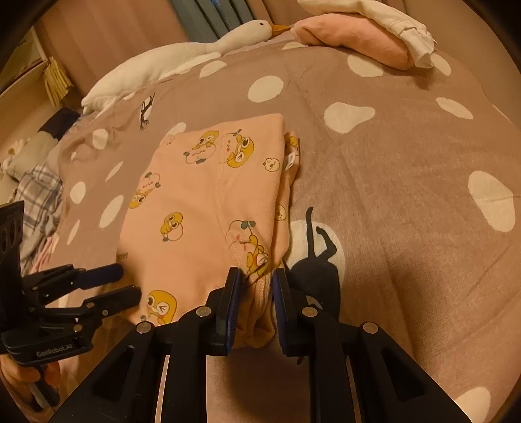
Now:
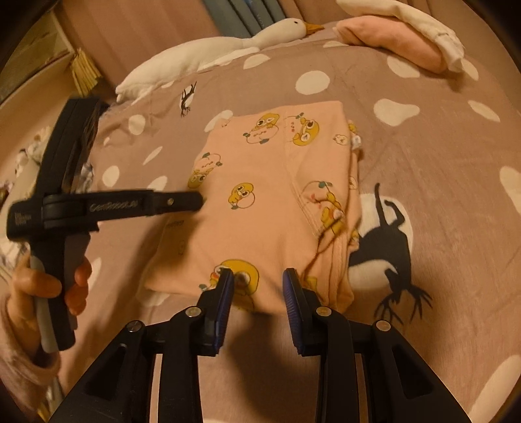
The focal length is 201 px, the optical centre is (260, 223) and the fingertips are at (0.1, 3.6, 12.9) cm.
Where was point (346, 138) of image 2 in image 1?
[277, 161]
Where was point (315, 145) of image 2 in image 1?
[246, 166]
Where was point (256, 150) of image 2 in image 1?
[191, 172]
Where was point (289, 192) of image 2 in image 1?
[216, 226]
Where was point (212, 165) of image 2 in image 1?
[151, 186]
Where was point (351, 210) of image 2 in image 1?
[278, 244]
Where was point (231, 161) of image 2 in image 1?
[169, 183]
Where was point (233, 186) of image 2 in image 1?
[166, 215]
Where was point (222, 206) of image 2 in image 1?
[155, 235]
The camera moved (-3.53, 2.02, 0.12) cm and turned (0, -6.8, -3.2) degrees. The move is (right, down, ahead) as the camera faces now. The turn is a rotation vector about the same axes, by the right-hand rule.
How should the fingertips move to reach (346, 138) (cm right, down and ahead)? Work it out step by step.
In image 1: (277, 161)
Lens distortion: too large to triangulate
Estimated depth ~ 13.8 cm
Right of the camera ~ 6.8 cm
Down from the camera ~ -6.7 cm
From the fingertips = (right, down, depth) - fingertips = (6.8, -6.7, 13.8) - (0.1, 3.6, 12.9) = (6.7, -10.3, 0.9) cm
Between the fingers? no
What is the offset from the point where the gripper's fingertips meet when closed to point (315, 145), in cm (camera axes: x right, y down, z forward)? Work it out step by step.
In image 1: (246, 166)
Lens distortion: too large to triangulate
Estimated depth ~ 15.3 cm
Right of the camera ~ 4.5 cm
Down from the camera ~ -6.4 cm
From the fingertips = (right, down, depth) - fingertips = (4.5, -6.4, 15.3) - (0.1, 3.6, 12.9) = (4.4, -10.0, 2.4) cm
Between the fingers? no
